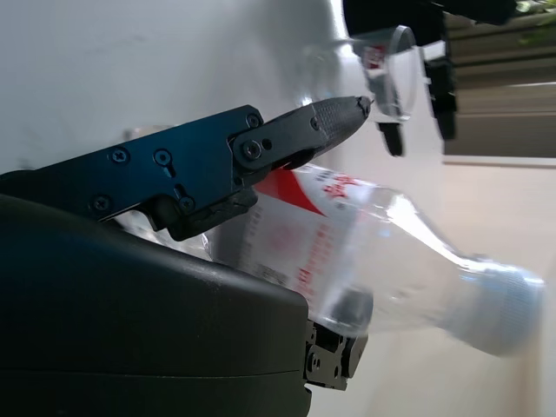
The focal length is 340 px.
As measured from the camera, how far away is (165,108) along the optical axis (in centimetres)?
20.0

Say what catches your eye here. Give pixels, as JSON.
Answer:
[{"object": "bottle", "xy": [373, 253]}]

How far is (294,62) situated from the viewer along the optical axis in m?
0.290

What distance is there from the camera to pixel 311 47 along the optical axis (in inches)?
11.98

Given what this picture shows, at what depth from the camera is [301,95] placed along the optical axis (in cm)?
30.6
